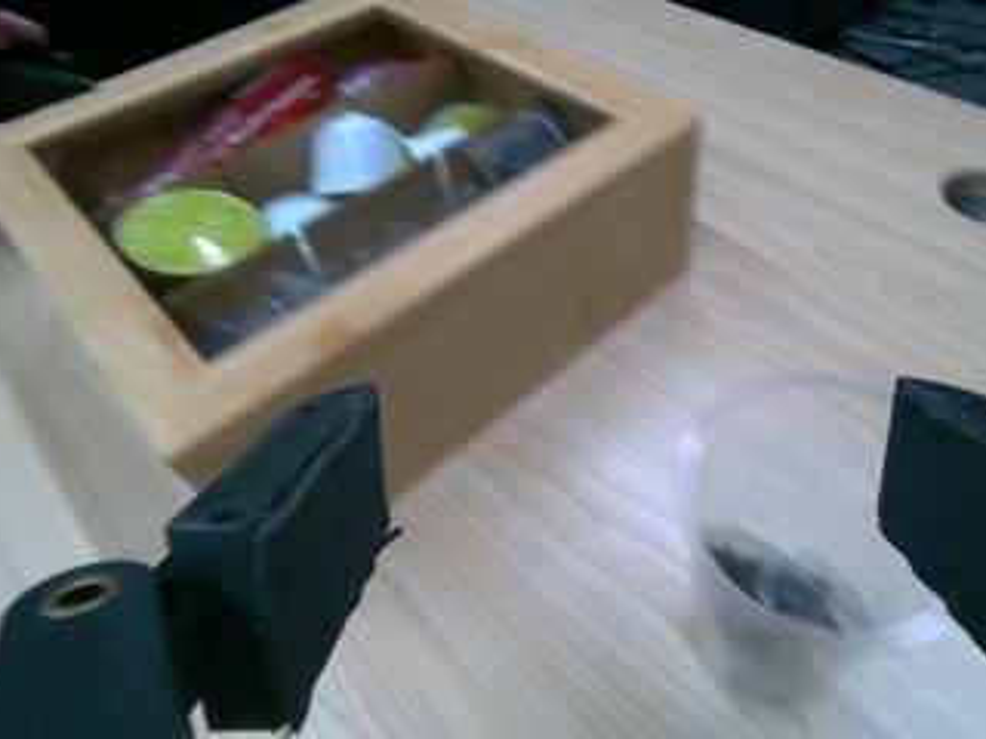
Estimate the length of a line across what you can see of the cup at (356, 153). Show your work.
Physical size ≈ 4.2 cm
Opposite edges: (312, 153), (405, 153)
Size in pixels = 405 − 312 = 93 px
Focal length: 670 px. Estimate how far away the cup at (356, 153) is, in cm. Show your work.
Distance from the camera = focal length × physical size / size in pixels = 670 × 4.2 / 93 = 30.3 cm
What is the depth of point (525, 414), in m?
0.289
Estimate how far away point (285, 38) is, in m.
0.350
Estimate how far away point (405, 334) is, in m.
0.220
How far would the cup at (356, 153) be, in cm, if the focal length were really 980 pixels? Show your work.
Distance from the camera = focal length × physical size / size in pixels = 980 × 4.2 / 93 = 44.3 cm
